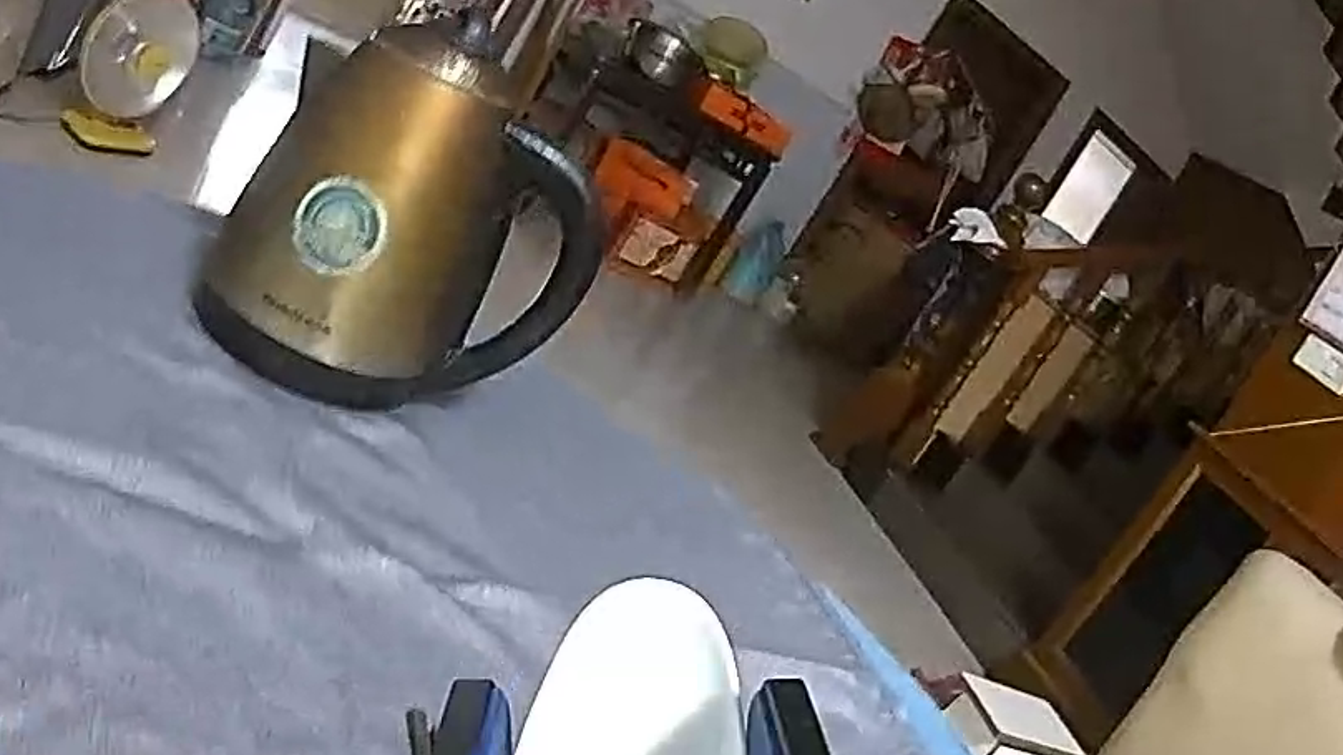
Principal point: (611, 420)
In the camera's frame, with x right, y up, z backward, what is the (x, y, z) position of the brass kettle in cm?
(-14.6, 9.2, -53.6)
